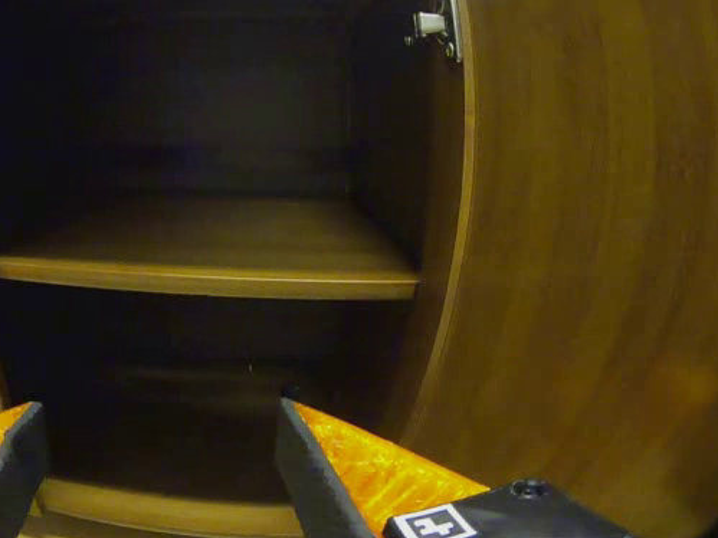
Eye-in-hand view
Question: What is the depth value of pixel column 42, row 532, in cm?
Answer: 34.8 cm.

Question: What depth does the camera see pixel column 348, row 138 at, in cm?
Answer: 60.3 cm.

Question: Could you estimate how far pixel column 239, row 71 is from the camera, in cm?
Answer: 53.1 cm.

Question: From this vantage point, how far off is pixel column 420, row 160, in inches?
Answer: 13.4 in.

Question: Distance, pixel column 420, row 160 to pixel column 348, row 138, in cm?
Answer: 28.8 cm.

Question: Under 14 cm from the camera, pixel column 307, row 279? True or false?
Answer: False.

